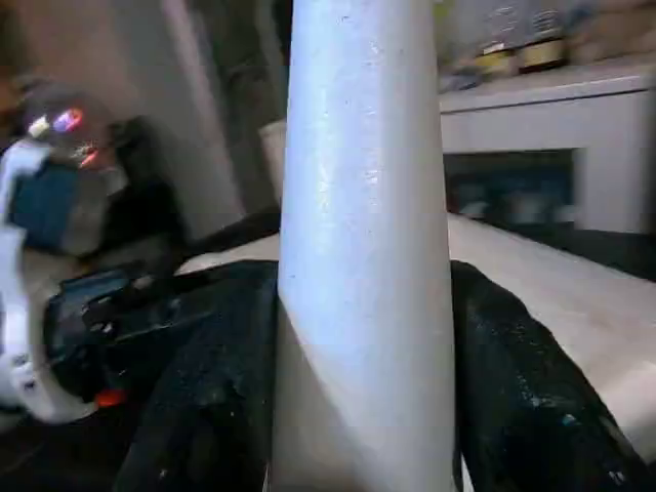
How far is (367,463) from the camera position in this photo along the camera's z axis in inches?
2.86

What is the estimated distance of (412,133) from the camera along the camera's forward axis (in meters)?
0.09

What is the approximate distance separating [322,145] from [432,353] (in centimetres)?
4.9

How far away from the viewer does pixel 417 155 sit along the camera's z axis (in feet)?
0.29

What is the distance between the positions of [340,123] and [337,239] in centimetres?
2.6

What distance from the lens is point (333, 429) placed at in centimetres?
7.4

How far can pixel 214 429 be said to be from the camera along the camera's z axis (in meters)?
0.06

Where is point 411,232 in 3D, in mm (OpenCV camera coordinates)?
(17, -4, 82)

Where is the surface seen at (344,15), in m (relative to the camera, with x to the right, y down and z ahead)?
(0.004, -0.054, 0.093)

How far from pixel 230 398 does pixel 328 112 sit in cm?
6.2

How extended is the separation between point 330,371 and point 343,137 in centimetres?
4.8

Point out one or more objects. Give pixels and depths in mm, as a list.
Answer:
- upright loose leg [364,204]: 82 mm

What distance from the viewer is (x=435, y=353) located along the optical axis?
3.05 inches

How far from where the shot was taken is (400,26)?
9.3 centimetres

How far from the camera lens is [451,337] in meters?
0.08
